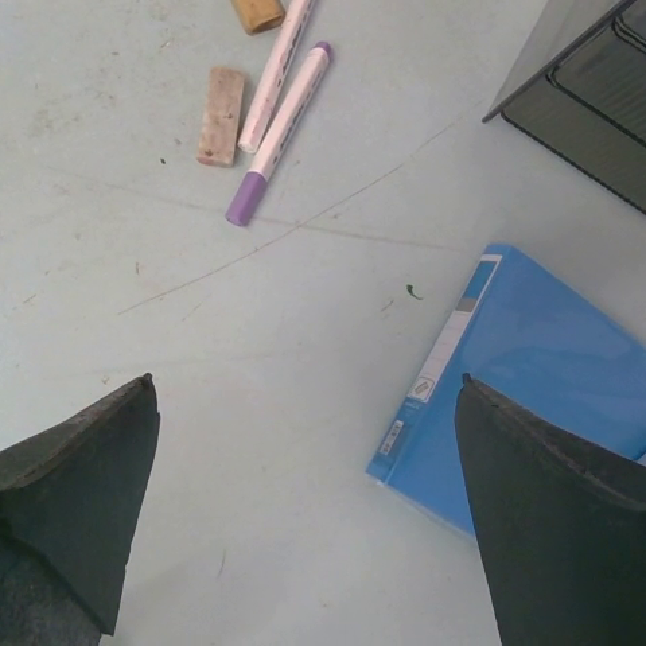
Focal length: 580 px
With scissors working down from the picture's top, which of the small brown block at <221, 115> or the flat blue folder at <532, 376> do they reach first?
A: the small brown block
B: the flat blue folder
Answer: A
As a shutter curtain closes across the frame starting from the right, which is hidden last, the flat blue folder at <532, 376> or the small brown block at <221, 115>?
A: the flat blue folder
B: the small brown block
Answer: B
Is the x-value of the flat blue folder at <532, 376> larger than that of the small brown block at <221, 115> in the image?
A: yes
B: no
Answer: A
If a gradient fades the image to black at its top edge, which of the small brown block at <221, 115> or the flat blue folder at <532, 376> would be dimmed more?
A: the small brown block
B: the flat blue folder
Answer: A
